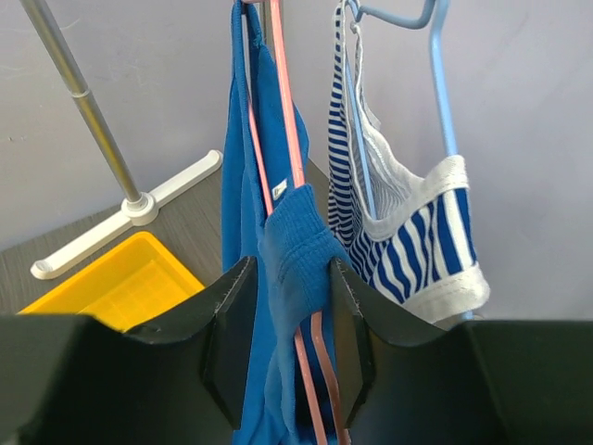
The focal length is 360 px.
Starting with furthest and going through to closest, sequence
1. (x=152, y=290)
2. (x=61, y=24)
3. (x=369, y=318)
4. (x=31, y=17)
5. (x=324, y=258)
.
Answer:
(x=152, y=290) → (x=61, y=24) → (x=31, y=17) → (x=324, y=258) → (x=369, y=318)

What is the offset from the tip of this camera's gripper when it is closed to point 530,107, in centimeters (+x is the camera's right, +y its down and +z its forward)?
(22.4, -12.8, 19.3)

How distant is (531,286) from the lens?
0.434m

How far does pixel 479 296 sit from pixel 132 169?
2.190 ft

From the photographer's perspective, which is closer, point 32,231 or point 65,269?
point 65,269

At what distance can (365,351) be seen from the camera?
72mm

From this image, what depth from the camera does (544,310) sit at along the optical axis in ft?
1.422

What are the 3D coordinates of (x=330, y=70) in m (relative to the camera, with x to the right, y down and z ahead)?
(0.052, -0.241, 0.576)

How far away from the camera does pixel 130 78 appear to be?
0.552 m

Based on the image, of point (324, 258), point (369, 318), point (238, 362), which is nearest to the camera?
point (369, 318)

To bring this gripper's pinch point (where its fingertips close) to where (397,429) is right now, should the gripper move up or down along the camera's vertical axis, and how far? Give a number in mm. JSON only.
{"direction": "down", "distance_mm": 17}

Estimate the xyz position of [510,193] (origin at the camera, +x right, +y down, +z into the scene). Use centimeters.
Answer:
(23.7, -3.2, 40.1)

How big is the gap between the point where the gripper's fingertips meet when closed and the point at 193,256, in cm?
49.0

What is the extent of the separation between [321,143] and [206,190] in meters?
0.238

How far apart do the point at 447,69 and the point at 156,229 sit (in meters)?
0.512

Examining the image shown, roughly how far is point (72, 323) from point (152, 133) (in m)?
0.667

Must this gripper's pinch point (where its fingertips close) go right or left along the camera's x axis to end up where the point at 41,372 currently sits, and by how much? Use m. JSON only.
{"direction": "left", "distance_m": 0.020}

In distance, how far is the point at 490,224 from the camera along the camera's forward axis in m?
0.444

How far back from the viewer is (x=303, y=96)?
2.222 feet

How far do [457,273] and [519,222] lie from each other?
0.350m

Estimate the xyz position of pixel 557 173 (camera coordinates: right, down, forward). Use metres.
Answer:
(0.252, -0.047, 0.349)

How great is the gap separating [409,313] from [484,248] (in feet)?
1.441

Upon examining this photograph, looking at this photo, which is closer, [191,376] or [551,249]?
[191,376]

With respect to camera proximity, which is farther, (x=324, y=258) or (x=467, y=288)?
(x=324, y=258)

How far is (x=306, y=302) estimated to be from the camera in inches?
5.63

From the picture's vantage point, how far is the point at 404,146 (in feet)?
1.679

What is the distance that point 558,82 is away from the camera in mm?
313
